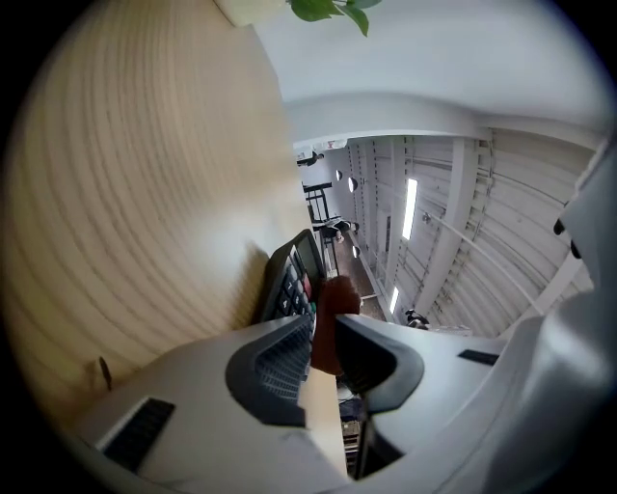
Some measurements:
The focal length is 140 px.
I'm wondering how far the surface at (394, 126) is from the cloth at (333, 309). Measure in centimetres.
about 135.1 cm
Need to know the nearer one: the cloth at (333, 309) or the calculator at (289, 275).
the calculator
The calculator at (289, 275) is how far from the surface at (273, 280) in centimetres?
about 2.3 cm
